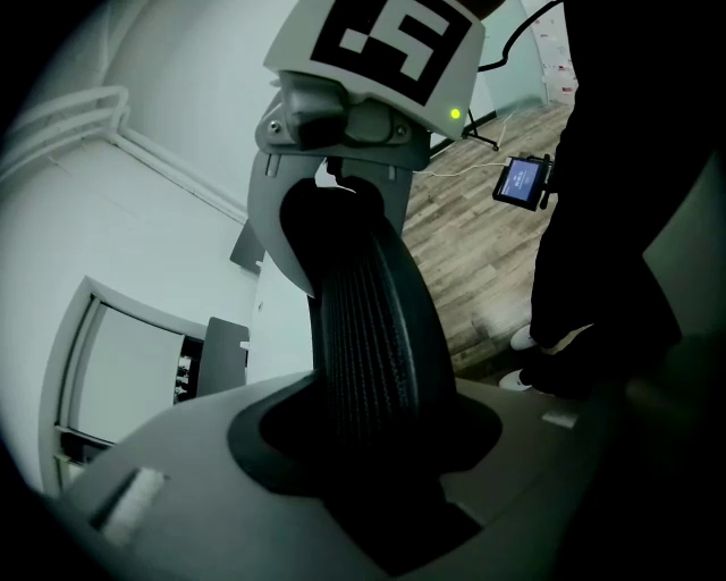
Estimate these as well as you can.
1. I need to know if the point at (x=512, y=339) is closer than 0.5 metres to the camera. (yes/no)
No
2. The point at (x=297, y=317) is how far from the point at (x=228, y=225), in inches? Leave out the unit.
53.2
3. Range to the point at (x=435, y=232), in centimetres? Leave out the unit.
140.0
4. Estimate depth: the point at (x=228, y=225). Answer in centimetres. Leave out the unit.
130.4
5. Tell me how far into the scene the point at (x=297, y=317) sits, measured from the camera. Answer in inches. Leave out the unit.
27.7
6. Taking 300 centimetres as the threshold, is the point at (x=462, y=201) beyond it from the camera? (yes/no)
No
